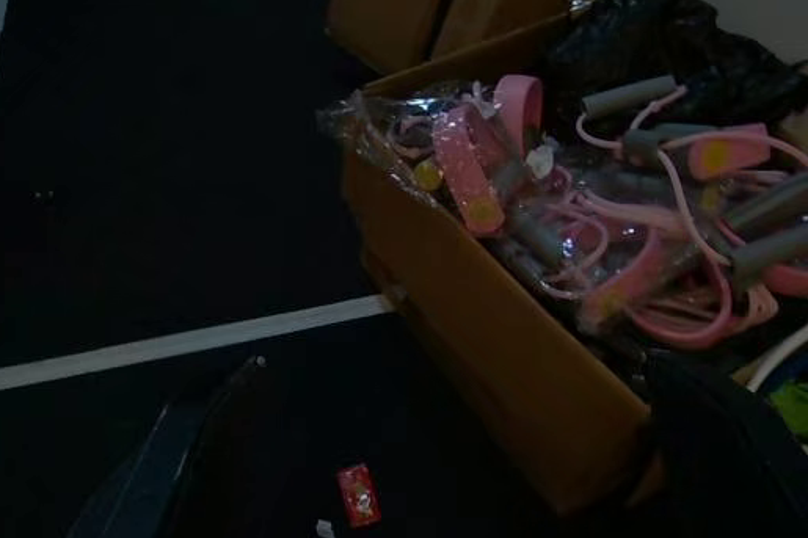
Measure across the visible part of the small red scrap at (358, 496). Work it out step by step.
Actual size ≈ 6.7 cm
Opposite edges: (351, 468), (366, 524)
Apparent size = √((366 - 351)² + (524 - 468)²) = 58 px
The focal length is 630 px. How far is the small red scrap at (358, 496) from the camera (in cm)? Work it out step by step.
Depth = focal length × actual size / apparent size = 630 × 6.7 / 58 = 72.8 cm
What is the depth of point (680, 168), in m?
0.59
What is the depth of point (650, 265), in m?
0.57
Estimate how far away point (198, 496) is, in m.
0.08
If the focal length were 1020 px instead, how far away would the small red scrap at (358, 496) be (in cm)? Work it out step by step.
Depth = focal length × actual size / apparent size = 1020 × 6.7 / 58 = 117.8 cm
